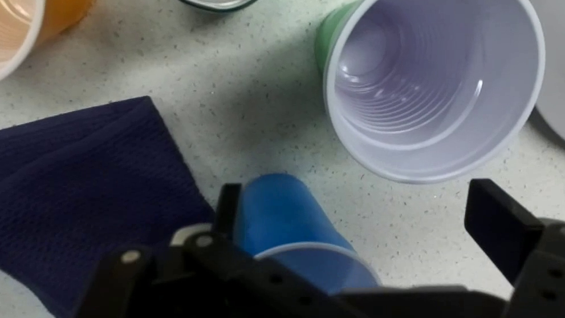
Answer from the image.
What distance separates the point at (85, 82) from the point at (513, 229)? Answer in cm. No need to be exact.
Approx. 26 centimetres
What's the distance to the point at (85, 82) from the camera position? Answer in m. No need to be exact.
Approx. 0.27 metres
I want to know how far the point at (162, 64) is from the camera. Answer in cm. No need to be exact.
Approx. 27 centimetres
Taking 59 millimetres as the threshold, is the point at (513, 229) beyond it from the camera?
Yep
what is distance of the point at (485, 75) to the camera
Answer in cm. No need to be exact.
Approx. 20 centimetres
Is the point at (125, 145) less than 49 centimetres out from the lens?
Yep
